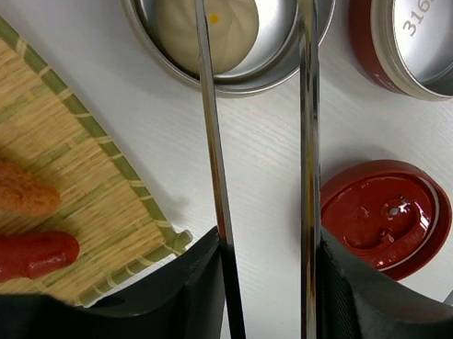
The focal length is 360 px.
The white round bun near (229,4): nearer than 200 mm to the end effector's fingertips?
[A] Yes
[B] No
[A] Yes

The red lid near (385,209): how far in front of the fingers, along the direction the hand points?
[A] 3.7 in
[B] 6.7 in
[A] 3.7 in

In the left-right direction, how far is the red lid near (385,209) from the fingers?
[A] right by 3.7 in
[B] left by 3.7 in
[A] right by 3.7 in

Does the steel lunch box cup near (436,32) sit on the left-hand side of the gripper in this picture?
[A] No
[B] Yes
[A] No

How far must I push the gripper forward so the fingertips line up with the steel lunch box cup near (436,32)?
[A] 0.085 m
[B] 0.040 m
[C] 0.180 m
[C] 0.180 m

